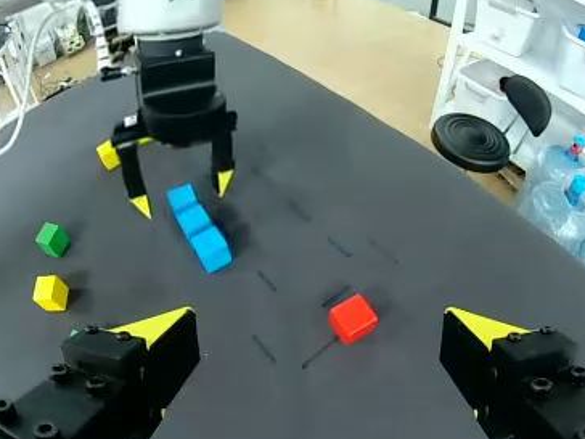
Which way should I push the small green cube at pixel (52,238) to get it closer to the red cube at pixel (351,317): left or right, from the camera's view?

right

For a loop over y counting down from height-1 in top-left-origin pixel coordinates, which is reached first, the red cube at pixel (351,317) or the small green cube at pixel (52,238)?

the red cube

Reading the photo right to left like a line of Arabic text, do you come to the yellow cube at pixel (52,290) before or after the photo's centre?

after

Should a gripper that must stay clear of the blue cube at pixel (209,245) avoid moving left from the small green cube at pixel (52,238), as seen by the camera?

no

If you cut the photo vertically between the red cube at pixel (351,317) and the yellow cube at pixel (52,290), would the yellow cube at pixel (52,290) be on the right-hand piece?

no

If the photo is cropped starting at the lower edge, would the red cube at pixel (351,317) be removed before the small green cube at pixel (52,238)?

yes

